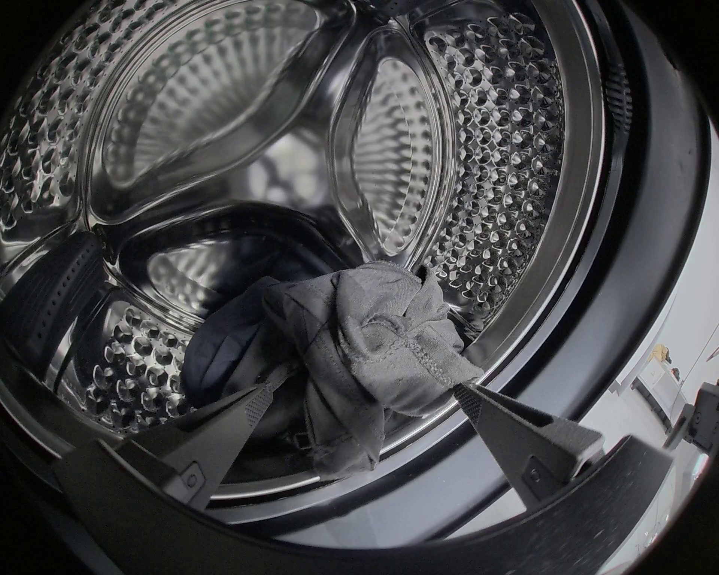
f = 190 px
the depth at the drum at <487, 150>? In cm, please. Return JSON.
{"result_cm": 20.9}
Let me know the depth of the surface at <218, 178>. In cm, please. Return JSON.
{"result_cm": 14.9}
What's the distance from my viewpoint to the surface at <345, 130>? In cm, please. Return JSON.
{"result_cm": 17.5}
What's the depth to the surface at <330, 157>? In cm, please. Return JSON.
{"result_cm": 18.4}
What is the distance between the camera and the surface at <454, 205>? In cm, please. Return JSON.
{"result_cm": 27.4}
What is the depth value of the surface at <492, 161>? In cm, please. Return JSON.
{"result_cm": 21.1}
